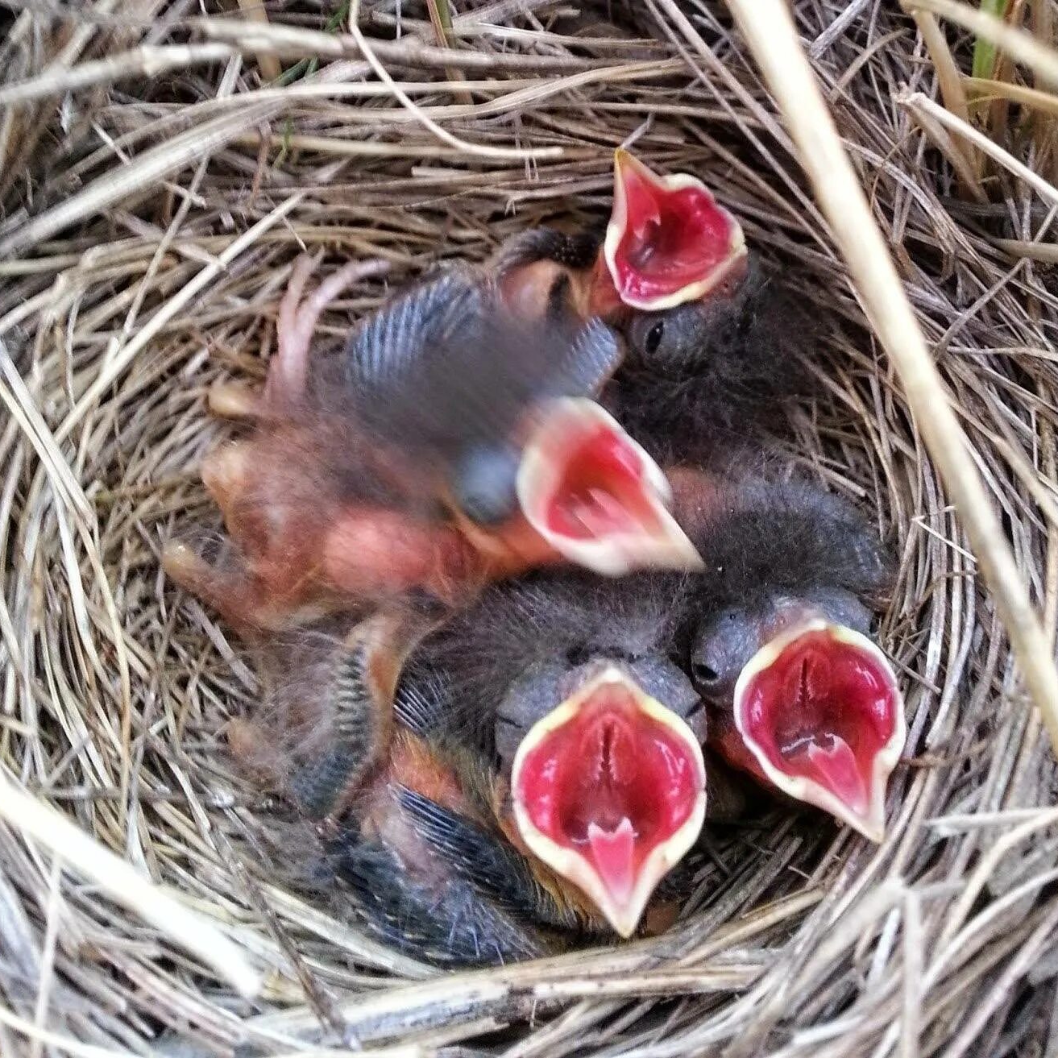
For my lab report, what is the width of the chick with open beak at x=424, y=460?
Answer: Approx. 0.031 m
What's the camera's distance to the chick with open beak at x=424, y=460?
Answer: Approx. 0.152 m
